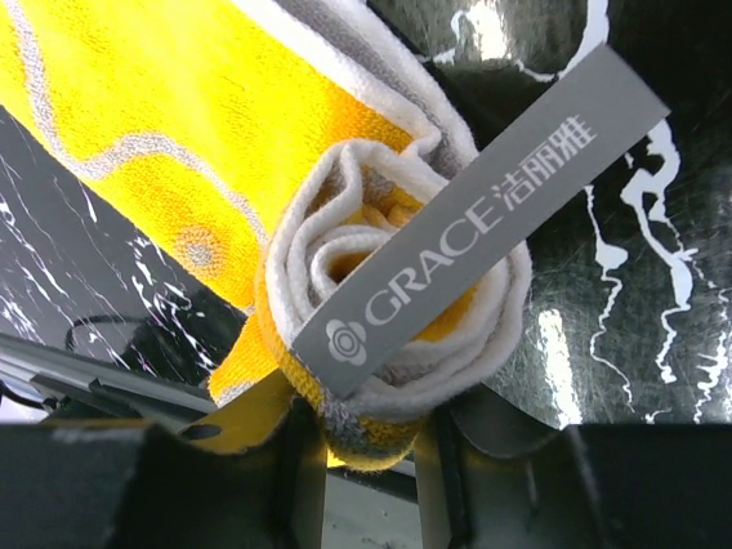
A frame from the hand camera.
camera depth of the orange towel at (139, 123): 5.9 inches
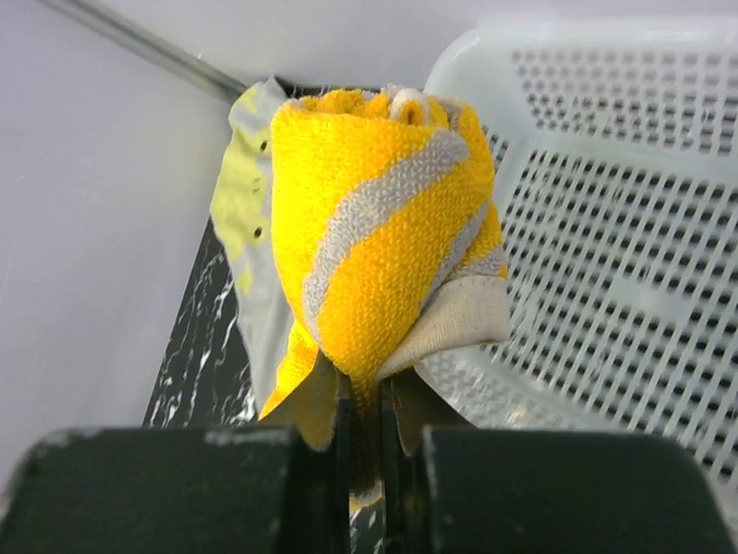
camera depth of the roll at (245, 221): 24.5 inches
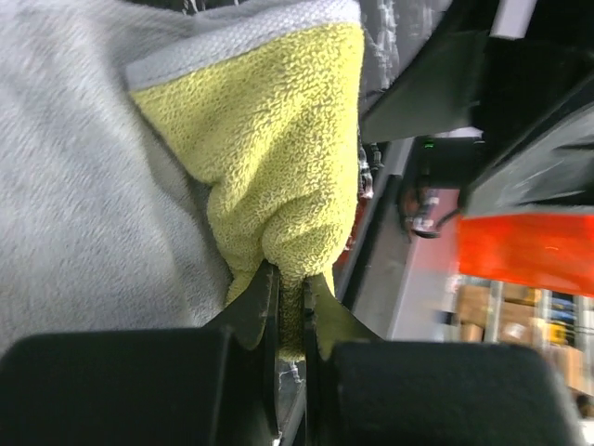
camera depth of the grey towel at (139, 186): 4.8 inches
